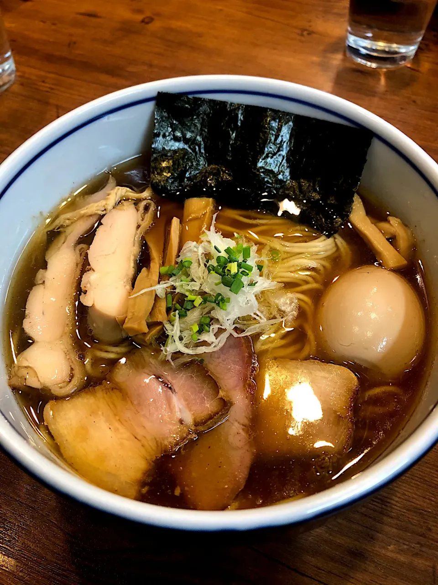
Which has the larger depth value, the chashu pork slice at (132, 419) or the nori seaweed sheet? Tell me briefly.
Answer: Farther: the nori seaweed sheet
Determine the length of the nori seaweed sheet. Tell me briefly.
Answer: 10 centimeters.
Give me the width of the shredded white scallion, please. Answer in a sentence.
Answer: I'd estimate 5 centimeters.
Quick one: depth of the shredded white scallion? Tell me briefly.
Answer: 26 centimeters or so.
